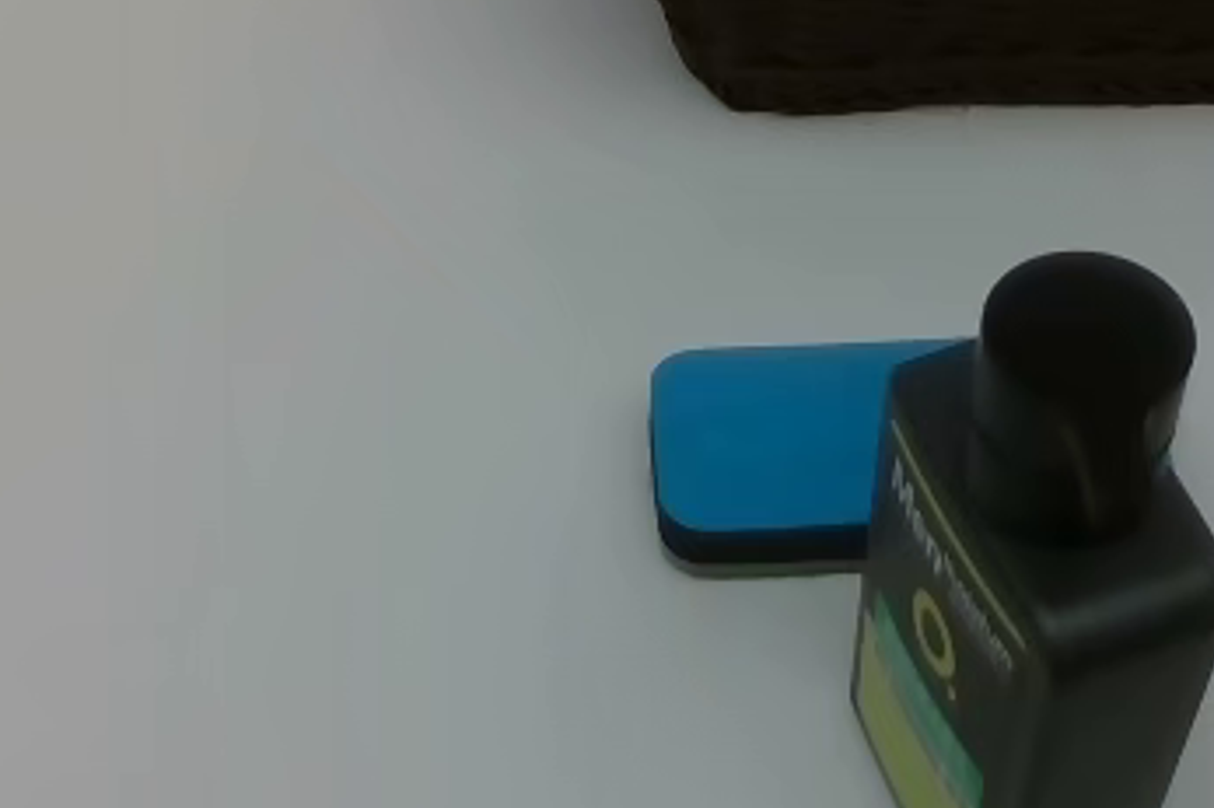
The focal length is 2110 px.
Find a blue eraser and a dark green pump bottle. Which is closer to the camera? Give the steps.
Blue eraser: at (764, 428), depth ≈ 44.7 cm
Dark green pump bottle: at (1051, 585), depth ≈ 32.4 cm
Depths: 32.4 < 44.7
Closer: dark green pump bottle
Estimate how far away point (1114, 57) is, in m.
0.516
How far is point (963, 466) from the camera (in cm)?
33.4
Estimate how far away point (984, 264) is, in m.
0.502
